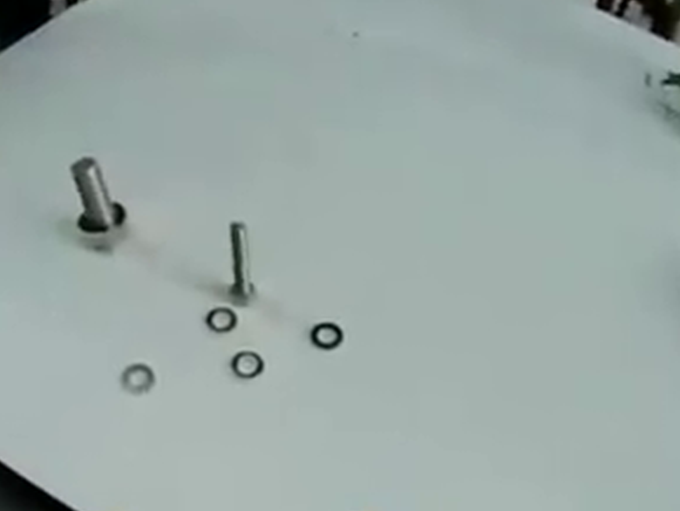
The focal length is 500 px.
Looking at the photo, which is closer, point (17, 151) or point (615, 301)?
point (615, 301)

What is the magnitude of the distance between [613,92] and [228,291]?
1.997ft

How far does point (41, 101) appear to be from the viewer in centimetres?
45.5

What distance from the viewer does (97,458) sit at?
0.726 feet

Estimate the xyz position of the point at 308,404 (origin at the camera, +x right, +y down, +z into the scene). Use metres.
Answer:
(-0.015, 0.080, 0.260)

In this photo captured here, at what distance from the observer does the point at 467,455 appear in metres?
0.249

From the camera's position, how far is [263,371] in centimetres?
26.9

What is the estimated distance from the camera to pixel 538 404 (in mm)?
275

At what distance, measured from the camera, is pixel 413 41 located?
60.0 centimetres

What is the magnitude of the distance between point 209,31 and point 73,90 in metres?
0.197

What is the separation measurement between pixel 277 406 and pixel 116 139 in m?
0.292

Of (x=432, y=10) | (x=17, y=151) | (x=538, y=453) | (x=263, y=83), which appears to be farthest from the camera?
(x=432, y=10)

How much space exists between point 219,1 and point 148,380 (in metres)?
0.618

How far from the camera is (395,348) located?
29.0 cm

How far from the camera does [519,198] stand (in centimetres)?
40.1

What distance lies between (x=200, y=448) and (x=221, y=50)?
0.464 m

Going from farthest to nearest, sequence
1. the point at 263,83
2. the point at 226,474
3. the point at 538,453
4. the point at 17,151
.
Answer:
the point at 263,83 → the point at 17,151 → the point at 538,453 → the point at 226,474

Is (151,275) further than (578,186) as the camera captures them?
No

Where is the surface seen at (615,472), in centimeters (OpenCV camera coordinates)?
(17.6, 12.1, 24.9)

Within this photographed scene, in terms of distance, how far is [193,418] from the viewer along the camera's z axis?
24.5 cm

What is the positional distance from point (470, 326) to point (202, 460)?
18.0 centimetres

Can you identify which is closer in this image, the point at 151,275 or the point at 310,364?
the point at 310,364

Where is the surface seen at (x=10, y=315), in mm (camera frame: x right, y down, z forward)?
(-214, 36, 273)
